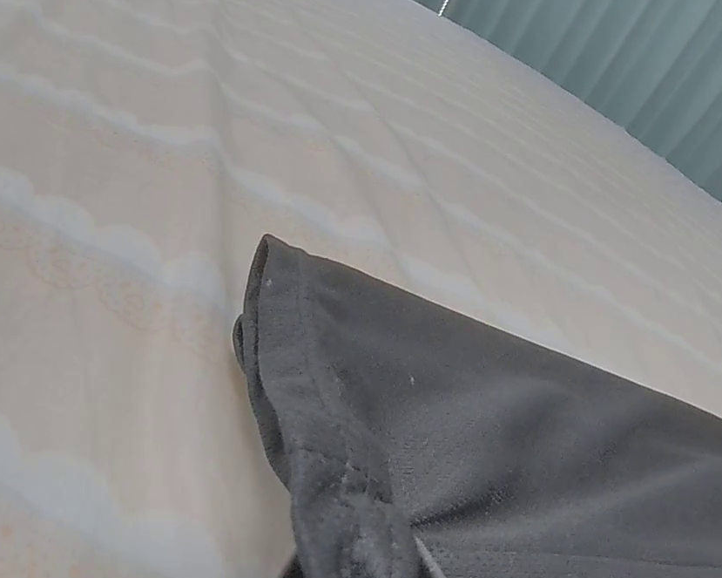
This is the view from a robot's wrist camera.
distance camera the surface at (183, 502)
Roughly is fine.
4 in
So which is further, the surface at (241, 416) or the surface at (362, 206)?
The surface at (362, 206)
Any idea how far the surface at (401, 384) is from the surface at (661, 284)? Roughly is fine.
13 in
